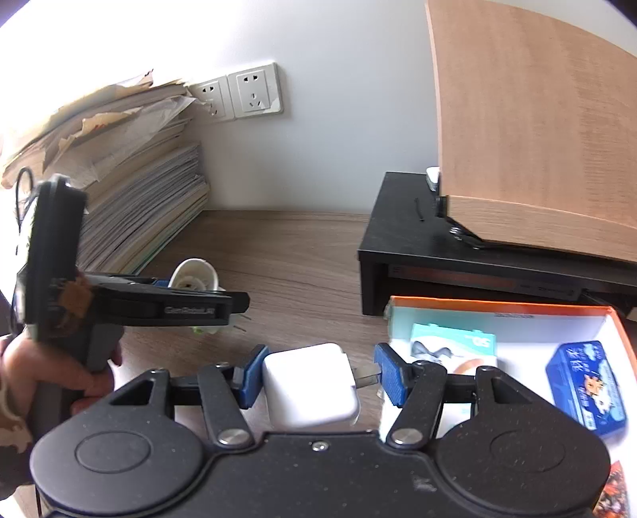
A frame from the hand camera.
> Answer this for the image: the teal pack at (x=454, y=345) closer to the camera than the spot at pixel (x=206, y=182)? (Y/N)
Y
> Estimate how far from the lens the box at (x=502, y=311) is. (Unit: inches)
8.4 in
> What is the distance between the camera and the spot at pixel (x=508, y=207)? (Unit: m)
0.206 m
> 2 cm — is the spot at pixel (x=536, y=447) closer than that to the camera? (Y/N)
N
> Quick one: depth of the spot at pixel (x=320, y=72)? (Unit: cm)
34.1 cm
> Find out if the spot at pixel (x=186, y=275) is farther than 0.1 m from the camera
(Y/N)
Y
